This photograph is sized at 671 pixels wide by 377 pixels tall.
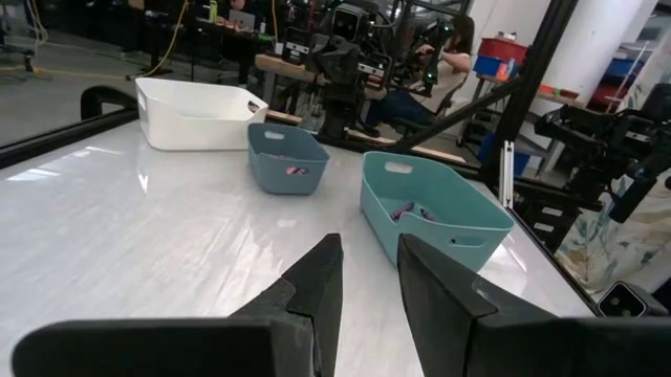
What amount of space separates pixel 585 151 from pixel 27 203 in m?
0.981

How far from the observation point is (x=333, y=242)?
0.330ft

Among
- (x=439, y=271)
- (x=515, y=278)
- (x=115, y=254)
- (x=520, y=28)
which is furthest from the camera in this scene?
(x=520, y=28)

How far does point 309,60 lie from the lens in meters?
0.576

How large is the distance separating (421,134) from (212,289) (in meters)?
0.577

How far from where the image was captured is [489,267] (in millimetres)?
473

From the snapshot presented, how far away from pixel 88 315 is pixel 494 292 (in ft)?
0.991

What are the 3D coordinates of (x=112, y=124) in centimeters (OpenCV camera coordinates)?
(-39.2, -11.7, 58.3)

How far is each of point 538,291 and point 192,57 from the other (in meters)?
3.515

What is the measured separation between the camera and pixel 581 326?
36 millimetres

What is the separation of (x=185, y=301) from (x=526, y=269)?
1.507ft

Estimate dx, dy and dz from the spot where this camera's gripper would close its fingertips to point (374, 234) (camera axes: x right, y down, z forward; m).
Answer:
(0.040, 0.040, 0.362)

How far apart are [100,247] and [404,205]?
0.410 metres

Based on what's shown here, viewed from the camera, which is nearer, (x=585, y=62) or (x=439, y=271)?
(x=439, y=271)

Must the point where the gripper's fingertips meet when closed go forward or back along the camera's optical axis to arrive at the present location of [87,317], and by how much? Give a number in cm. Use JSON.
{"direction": "forward", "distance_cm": 14.7}

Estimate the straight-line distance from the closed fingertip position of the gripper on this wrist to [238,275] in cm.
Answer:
25.2

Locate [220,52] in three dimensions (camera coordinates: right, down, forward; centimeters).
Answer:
(-114.0, -133.9, 326.4)

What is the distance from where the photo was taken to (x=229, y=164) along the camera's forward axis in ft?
1.821

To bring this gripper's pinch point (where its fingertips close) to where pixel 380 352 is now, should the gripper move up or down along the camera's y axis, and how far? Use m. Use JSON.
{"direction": "down", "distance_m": 0.119}

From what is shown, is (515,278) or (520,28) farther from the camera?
(520,28)

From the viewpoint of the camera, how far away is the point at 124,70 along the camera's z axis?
3.366m

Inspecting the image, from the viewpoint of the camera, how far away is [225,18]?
3052mm

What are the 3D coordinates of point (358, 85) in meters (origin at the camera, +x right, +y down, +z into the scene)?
(0.039, -0.214, 0.683)

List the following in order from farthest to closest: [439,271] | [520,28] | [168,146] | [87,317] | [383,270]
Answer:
[520,28], [168,146], [383,270], [87,317], [439,271]

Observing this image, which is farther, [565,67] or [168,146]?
[565,67]

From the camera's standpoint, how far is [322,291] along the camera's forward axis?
69 mm

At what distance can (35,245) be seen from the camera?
11.86 inches
